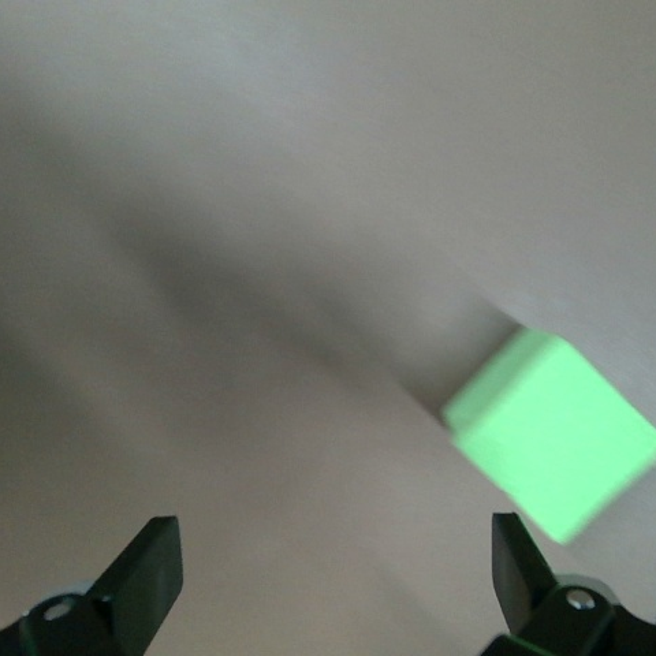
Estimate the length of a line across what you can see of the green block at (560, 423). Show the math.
Real size: about 6.0 cm
Edges: (499, 485), (604, 380)
Size in pixels = sqrt((604 - 499)^2 + (485 - 380)^2) = 148 px
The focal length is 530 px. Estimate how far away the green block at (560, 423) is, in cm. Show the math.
Depth = focal length * real size / size in pixels = 530 * 6.0 / 148 = 21.5 cm
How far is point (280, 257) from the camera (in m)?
0.28
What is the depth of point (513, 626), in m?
0.12
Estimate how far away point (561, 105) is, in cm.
26.1
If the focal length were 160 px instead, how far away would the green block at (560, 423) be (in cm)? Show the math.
Depth = focal length * real size / size in pixels = 160 * 6.0 / 148 = 6.5 cm
